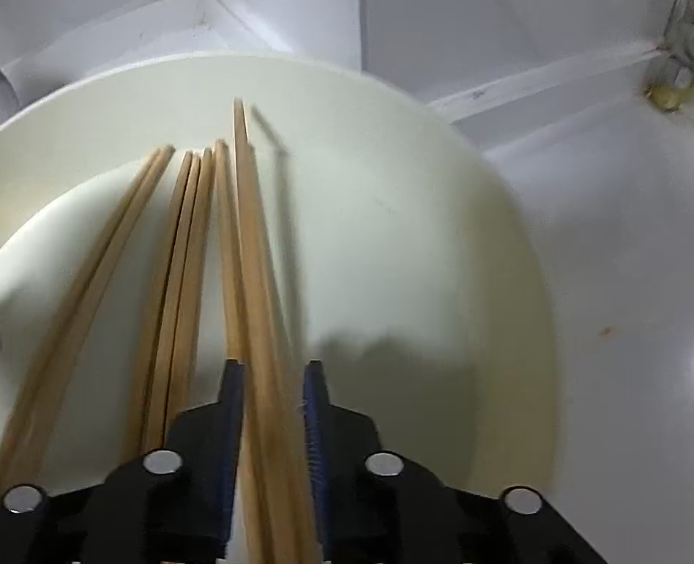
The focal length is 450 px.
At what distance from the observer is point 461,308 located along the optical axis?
6.98 inches

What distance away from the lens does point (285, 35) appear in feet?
0.799

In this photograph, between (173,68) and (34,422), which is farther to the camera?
(173,68)

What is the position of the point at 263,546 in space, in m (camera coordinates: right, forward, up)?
(-0.025, 0.133, -0.090)

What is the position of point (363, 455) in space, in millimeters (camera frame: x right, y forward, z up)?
(4, 87, -35)

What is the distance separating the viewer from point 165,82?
19.5 centimetres

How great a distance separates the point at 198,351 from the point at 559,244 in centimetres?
19.3

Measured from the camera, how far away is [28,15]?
0.864 ft

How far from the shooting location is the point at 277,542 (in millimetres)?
133

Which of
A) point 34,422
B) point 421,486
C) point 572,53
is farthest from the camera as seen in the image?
point 572,53

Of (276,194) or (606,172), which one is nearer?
(276,194)

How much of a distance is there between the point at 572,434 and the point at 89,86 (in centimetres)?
28.6

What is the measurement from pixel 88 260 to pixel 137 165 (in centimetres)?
6.4

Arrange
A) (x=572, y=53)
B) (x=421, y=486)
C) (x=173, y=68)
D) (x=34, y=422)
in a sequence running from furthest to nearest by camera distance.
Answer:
(x=572, y=53) > (x=173, y=68) > (x=34, y=422) > (x=421, y=486)

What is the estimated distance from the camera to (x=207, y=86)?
0.651 feet

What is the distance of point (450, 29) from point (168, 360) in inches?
7.71

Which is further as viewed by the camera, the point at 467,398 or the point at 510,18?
the point at 510,18

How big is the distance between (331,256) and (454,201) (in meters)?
0.059

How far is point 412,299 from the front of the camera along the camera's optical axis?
7.21 inches

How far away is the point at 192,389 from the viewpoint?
16.5cm

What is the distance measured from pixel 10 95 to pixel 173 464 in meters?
0.324

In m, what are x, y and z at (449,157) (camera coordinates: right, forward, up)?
(0.039, 0.159, 0.045)

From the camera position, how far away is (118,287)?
0.188 m
